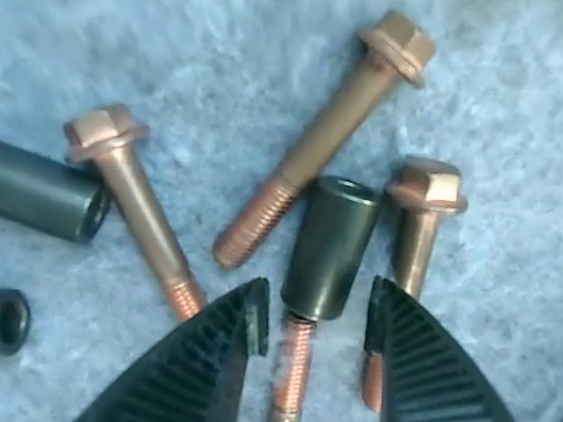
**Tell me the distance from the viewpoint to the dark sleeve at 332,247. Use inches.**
Around 4.6 inches.

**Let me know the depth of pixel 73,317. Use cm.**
Close to 14.0 centimeters.

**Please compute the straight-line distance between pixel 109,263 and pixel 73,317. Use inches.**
I'd say 0.8 inches.

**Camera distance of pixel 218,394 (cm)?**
9.1 centimeters.

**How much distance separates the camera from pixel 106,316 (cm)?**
About 13.9 centimeters from the camera.

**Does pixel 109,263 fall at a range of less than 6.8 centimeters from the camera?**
No

